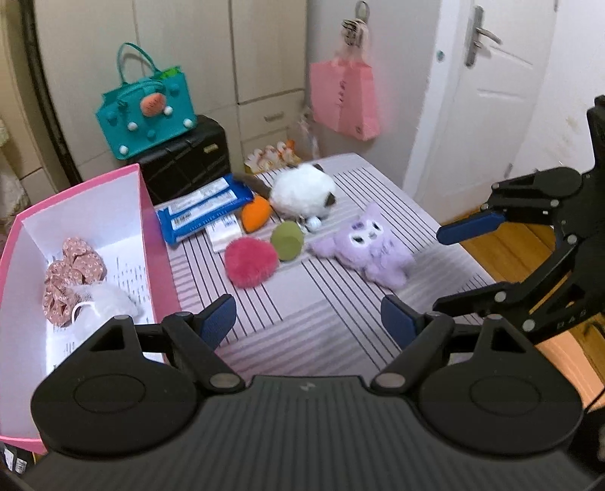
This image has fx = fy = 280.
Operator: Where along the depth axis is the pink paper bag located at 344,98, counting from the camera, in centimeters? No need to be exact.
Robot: The pink paper bag located at 344,98 lies at roughly 90 cm from the camera.
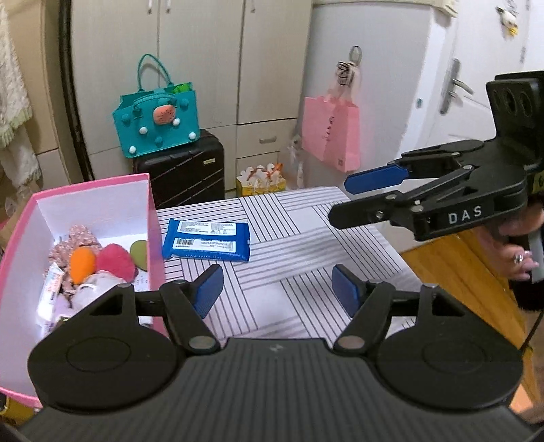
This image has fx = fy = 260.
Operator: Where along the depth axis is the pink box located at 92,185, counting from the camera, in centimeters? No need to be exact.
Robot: The pink box located at 92,185 lies at roughly 28 cm from the camera.
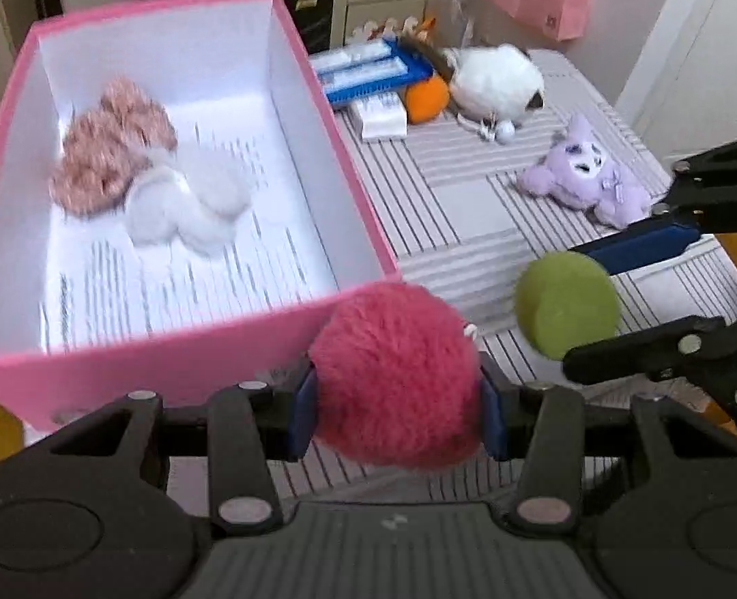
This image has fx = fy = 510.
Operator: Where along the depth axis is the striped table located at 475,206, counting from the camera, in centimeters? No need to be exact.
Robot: The striped table located at 475,206 lies at roughly 38 cm from the camera.
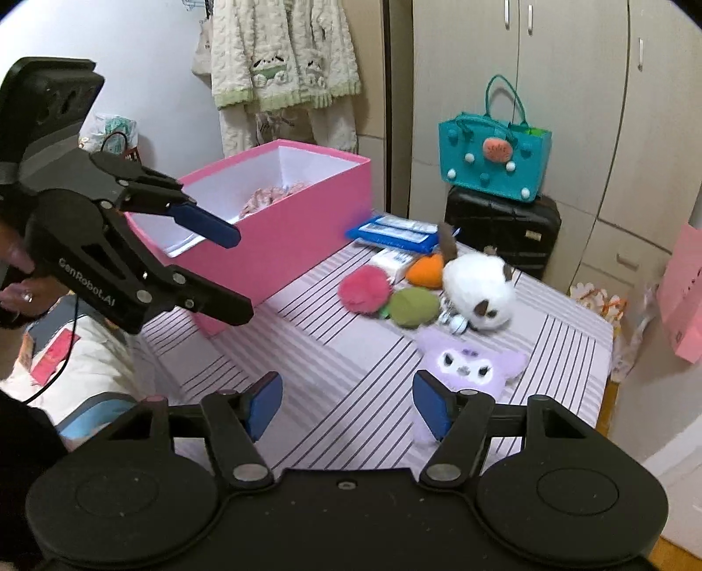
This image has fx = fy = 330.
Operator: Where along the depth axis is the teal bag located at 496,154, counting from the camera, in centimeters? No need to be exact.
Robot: The teal bag located at 496,154 lies at roughly 72 cm from the camera.
